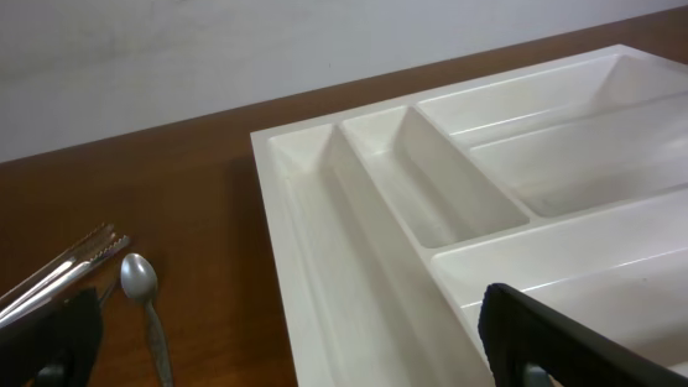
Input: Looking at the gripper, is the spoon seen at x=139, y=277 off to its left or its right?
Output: Looks like left.
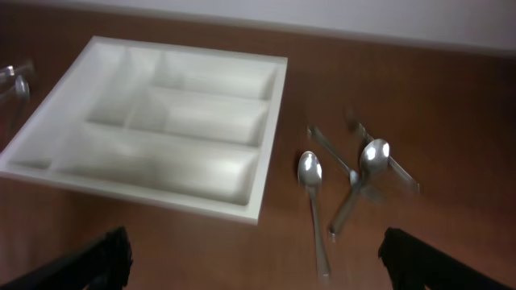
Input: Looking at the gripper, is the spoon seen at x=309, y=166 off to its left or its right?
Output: Looks like right.
